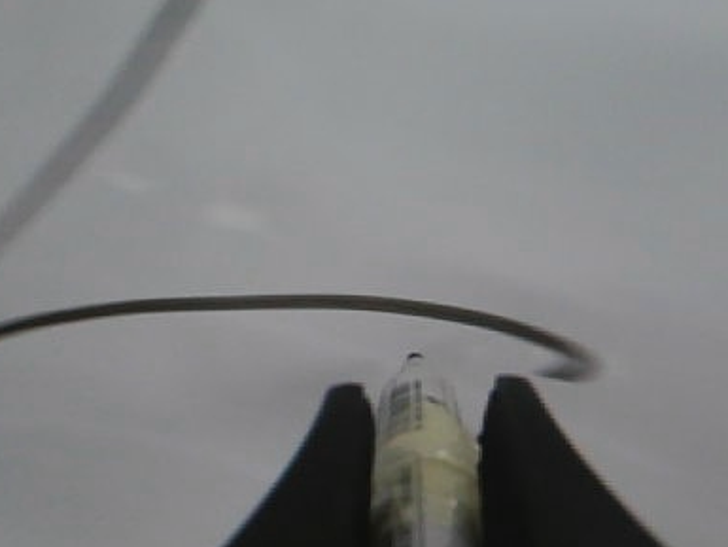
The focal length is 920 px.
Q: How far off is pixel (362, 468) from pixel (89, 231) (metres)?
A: It comes to 0.160 meters.
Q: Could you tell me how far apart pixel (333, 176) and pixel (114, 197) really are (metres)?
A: Around 0.057 meters.
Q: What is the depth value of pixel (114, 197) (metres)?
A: Pixel (114, 197) sits about 0.234 meters away.
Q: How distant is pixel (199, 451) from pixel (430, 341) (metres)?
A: About 0.062 meters apart.
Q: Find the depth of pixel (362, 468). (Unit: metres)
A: Its depth is about 0.094 meters.
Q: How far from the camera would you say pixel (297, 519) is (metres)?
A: That's 0.085 meters.
